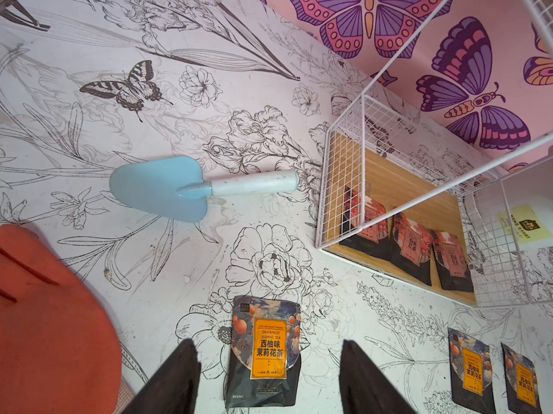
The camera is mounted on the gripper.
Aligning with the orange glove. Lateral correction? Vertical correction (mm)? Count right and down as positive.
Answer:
[-165, 76]
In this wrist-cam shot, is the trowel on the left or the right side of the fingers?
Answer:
left
